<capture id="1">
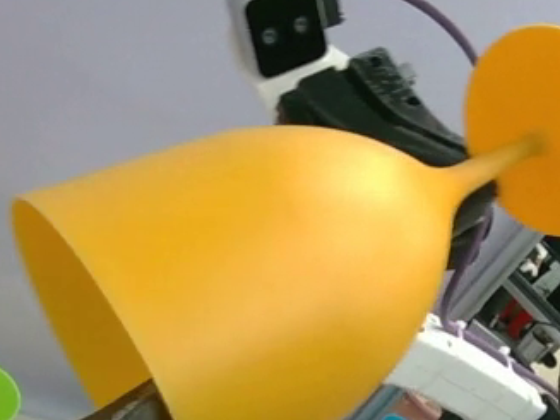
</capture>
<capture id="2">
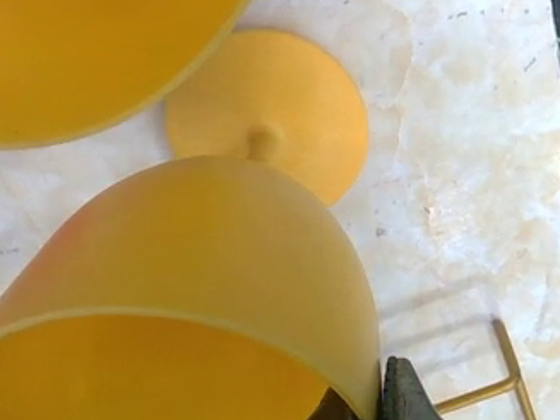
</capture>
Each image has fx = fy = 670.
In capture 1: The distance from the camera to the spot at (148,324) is 0.123 m.
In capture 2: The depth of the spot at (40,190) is 0.281 m.
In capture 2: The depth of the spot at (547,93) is 0.246 m.
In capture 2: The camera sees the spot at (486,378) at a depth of 0.310 m.
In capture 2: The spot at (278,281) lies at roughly 0.113 m from the camera.
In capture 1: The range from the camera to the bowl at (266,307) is 0.133 m.
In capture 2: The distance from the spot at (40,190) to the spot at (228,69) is 0.093 m.
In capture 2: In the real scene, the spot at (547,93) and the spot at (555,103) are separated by 0.005 m, point to point.
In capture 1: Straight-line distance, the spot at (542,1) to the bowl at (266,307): 0.709 m.
